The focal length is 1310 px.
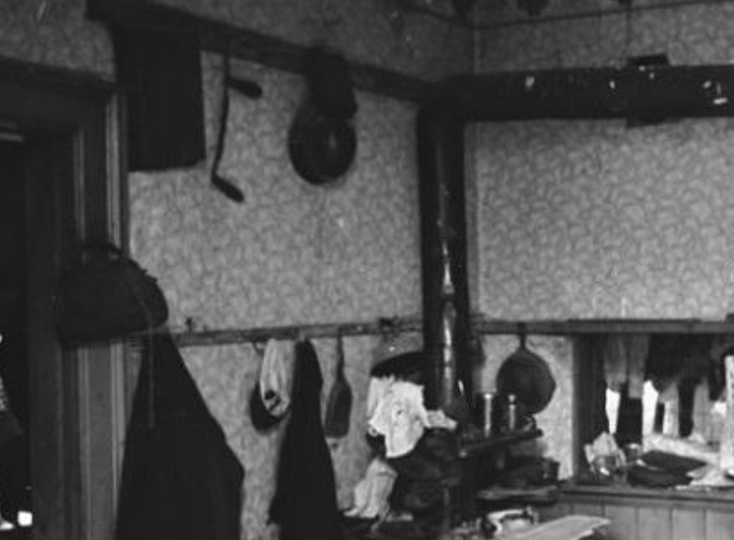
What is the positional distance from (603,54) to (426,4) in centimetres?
81

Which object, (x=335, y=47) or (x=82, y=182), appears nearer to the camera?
(x=82, y=182)

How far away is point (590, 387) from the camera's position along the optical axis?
19.9 ft

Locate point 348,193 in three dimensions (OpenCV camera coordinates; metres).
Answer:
(-0.07, -0.31, 5.41)

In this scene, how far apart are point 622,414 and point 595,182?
1.10m

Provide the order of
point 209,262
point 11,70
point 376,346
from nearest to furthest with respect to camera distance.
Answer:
point 11,70, point 209,262, point 376,346

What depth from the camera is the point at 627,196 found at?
19.1 feet

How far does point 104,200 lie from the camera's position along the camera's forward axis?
4268mm

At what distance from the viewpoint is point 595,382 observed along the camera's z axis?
609 centimetres

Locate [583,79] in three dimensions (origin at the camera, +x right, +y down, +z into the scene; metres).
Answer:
(0.91, -0.79, 5.50)

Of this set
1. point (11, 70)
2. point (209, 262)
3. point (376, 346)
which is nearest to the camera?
point (11, 70)

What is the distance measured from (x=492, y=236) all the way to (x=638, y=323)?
0.86 m

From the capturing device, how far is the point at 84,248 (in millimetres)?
4194

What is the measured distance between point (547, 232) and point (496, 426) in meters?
0.93

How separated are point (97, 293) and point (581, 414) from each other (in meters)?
2.69

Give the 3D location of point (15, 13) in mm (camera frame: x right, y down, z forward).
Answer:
(-985, -719, 3971)

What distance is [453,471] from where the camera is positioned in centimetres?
530

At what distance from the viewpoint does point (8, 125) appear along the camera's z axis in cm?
405

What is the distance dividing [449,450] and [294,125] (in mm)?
1414

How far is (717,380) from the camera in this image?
19.0ft

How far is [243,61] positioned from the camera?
15.9 feet

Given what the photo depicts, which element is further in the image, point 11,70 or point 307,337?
point 307,337

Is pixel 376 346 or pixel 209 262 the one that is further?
pixel 376 346
